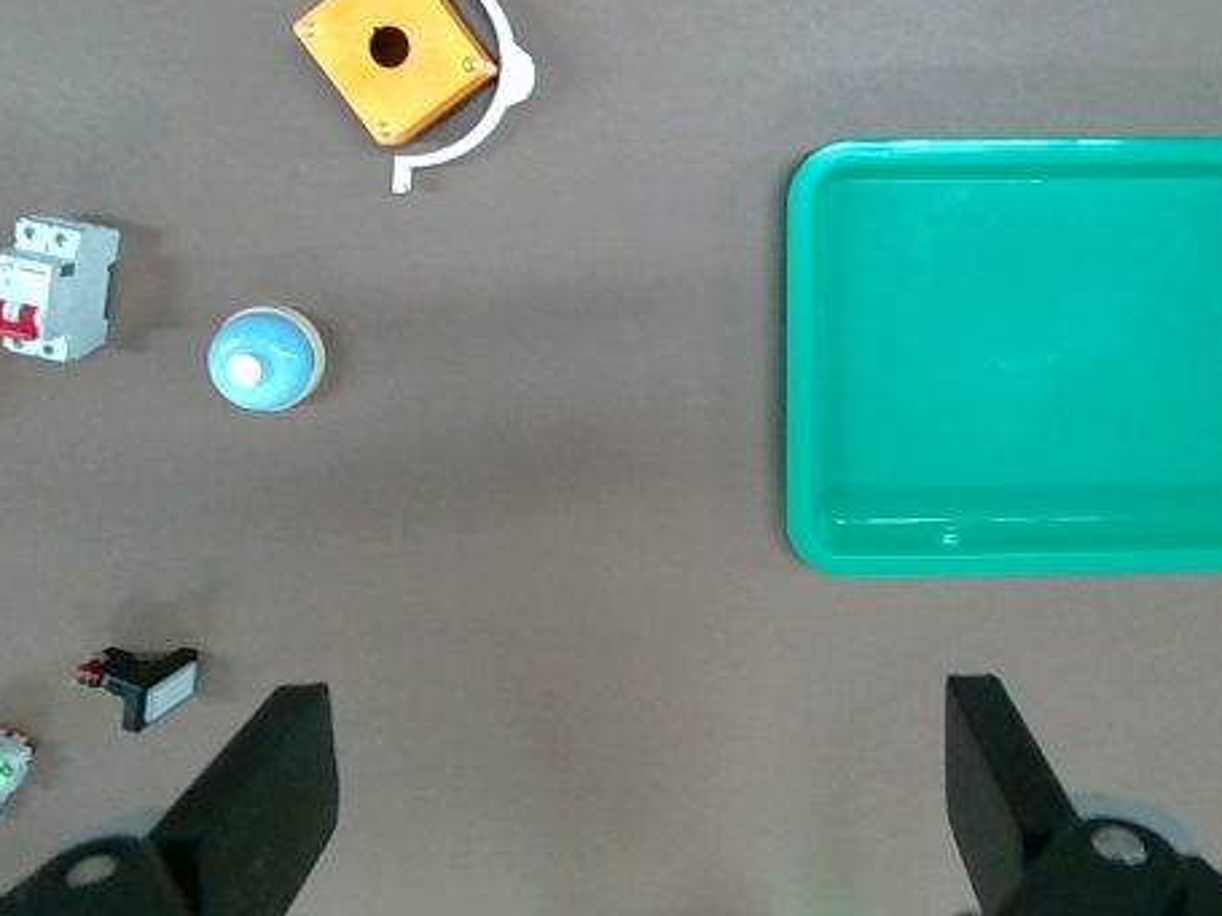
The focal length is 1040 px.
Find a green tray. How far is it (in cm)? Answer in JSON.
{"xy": [1070, 347], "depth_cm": 63.5}
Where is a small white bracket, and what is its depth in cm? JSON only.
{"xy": [517, 84], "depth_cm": 59.6}
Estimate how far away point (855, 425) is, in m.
0.64
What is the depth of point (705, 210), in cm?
62.1
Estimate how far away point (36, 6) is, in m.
0.60
